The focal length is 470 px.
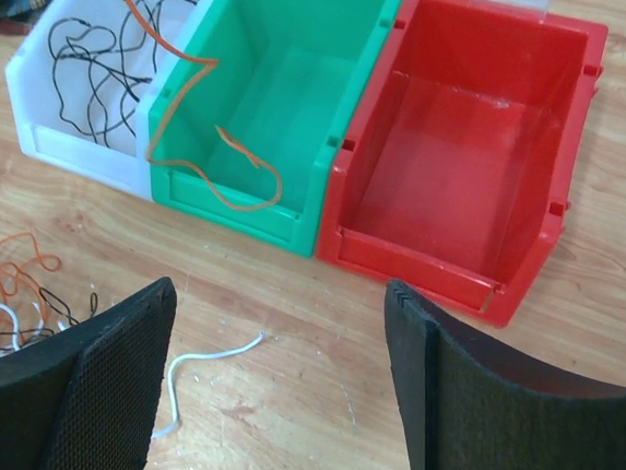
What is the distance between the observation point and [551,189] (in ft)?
0.800

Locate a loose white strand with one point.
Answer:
(220,354)

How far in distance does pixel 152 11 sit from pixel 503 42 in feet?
0.890

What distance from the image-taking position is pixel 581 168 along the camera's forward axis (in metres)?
0.328

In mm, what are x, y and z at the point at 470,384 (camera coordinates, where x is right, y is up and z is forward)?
(25, -24, 76)

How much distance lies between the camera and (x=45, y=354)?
0.277 ft

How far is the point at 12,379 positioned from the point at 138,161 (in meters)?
0.262

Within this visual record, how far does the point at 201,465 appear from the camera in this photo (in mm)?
292

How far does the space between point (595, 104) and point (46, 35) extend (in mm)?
399

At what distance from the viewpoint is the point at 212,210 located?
1.011ft

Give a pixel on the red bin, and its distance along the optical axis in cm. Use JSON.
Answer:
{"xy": [463, 145], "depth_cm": 34.1}

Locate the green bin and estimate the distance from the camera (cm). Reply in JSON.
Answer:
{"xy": [212, 134], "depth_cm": 34.9}

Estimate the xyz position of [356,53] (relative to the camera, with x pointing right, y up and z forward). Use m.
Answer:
(0.034, 0.140, 0.362)

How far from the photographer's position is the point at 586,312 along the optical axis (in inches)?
11.69

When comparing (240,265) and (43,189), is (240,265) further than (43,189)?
No

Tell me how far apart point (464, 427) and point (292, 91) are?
331mm

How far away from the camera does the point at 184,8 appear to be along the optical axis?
0.373 meters

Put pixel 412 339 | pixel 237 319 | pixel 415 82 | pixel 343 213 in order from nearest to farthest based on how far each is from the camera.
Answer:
1. pixel 412 339
2. pixel 343 213
3. pixel 237 319
4. pixel 415 82

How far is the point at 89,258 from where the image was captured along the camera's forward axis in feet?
1.140

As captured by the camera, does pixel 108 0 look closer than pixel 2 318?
No
